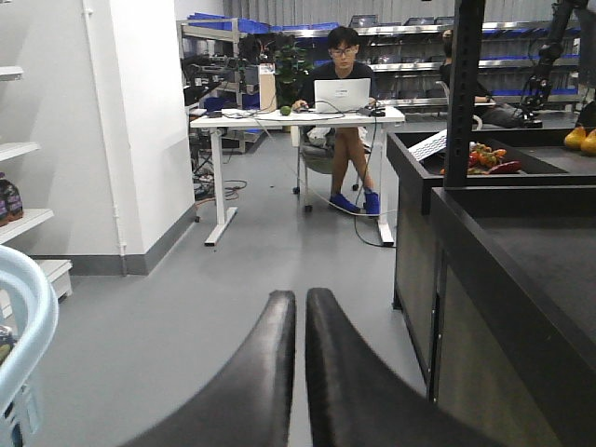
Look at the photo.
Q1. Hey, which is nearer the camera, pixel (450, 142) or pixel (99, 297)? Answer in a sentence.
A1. The closer one is pixel (450, 142).

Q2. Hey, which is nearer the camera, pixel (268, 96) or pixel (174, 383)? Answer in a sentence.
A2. The closer one is pixel (174, 383).

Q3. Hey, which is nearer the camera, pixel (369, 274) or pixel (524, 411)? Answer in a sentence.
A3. The closer one is pixel (524, 411).

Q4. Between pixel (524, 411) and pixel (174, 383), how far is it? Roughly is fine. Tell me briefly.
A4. About 1.2m apart.

